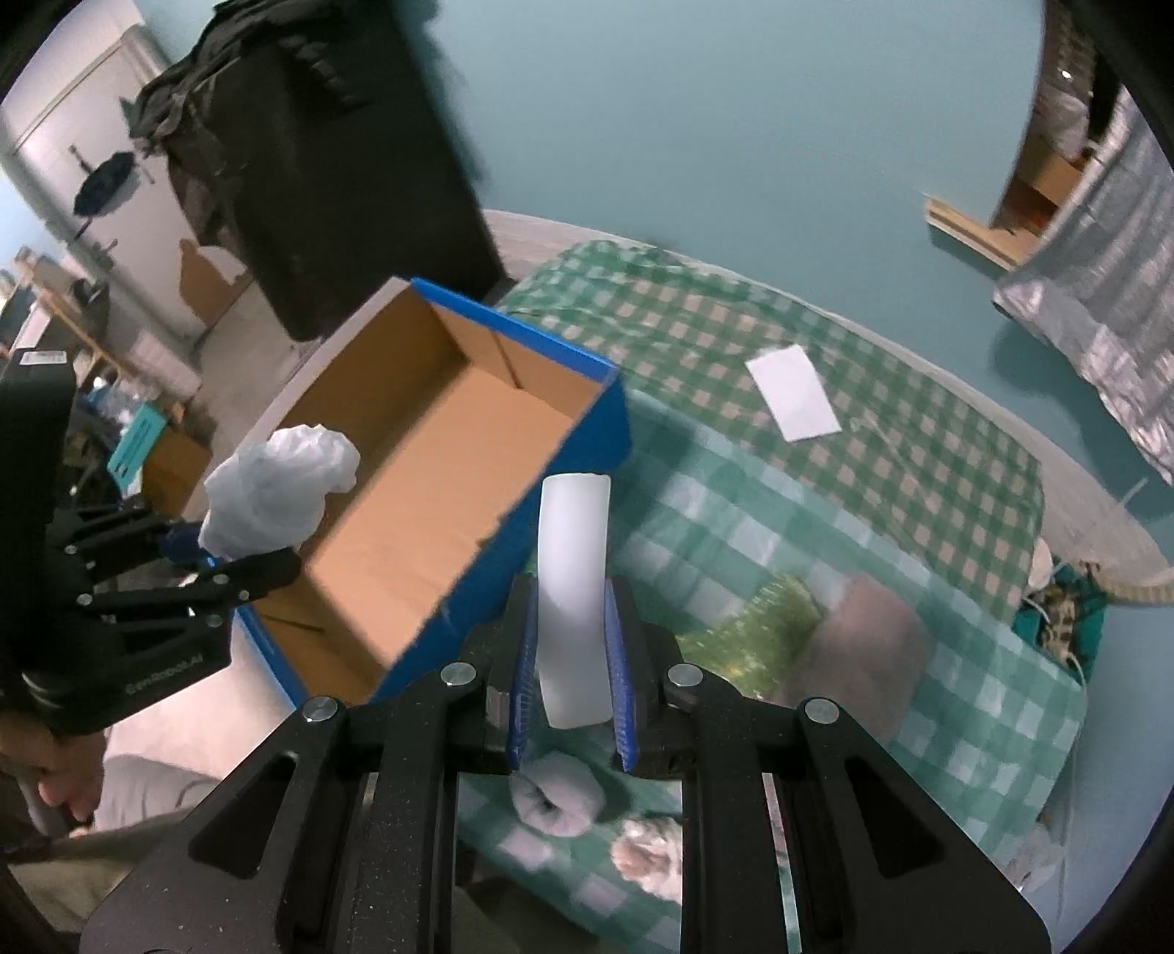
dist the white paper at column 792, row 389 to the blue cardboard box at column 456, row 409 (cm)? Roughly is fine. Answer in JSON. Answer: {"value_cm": 59}
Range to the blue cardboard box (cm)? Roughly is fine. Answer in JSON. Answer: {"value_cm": 43}
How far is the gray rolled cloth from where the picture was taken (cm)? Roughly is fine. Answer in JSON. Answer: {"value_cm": 24}
